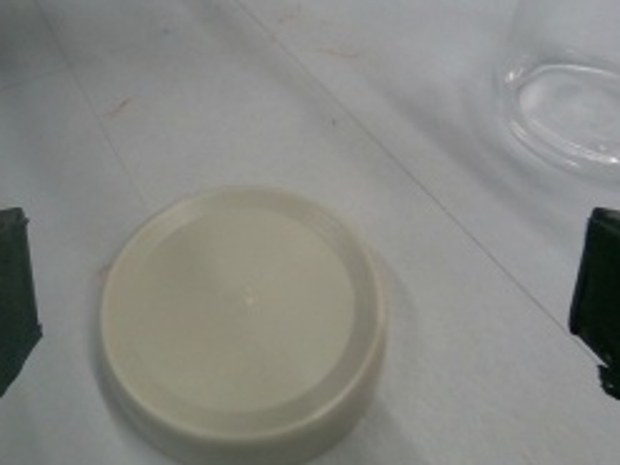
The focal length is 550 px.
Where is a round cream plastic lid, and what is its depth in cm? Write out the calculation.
Location: (243, 328)
Edge pixels: (98, 331), (386, 331)
Apparent size = 386 - 98 = 288 px
True size ≈ 7.9 cm
Distance = focal length × true size / apparent size = 550 × 7.9 / 288 = 15.1 cm
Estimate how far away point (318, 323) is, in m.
0.150
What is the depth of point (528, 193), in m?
0.198
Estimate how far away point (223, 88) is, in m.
0.242
